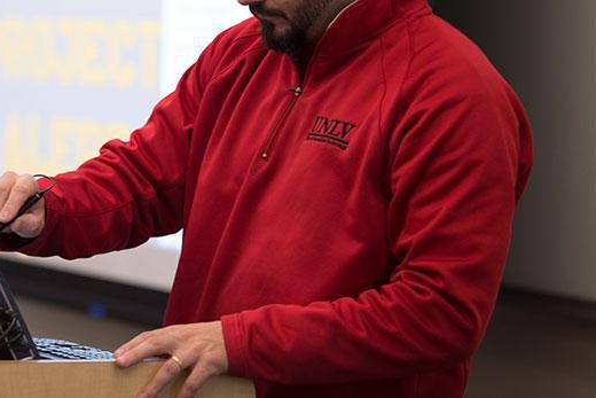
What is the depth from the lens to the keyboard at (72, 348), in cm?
413.9
